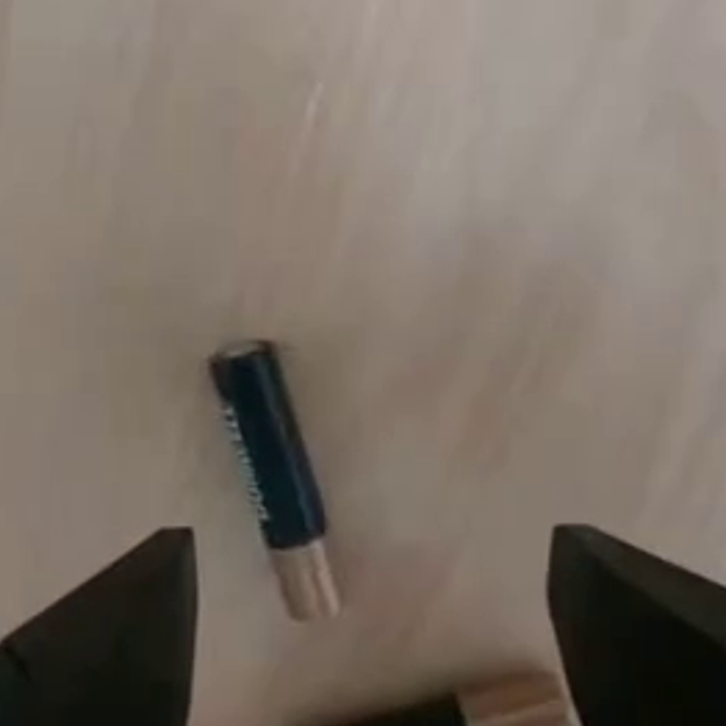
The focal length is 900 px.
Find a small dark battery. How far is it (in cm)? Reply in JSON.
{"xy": [242, 367], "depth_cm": 12.8}
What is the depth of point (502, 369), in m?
0.14
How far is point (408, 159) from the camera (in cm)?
12.8
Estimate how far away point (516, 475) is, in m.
0.14
